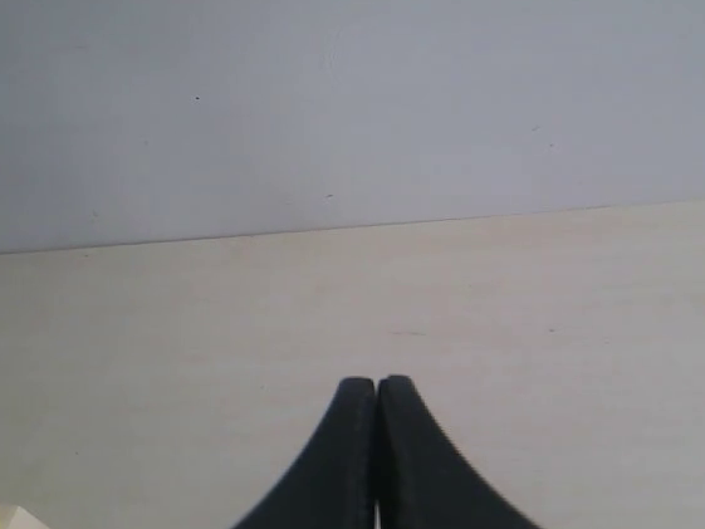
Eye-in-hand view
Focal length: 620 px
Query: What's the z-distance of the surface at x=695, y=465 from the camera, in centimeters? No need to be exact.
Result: Depth: 42 centimeters.
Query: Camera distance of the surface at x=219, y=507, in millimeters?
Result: Roughly 459 millimeters.
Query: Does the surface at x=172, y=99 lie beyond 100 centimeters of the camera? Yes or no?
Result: No.
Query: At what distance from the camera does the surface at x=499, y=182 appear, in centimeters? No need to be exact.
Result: The surface at x=499, y=182 sits about 59 centimeters away.
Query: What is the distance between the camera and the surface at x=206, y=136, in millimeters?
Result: The depth is 578 millimeters.
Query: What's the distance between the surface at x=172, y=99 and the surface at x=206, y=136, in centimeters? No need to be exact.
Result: The distance is about 4 centimeters.
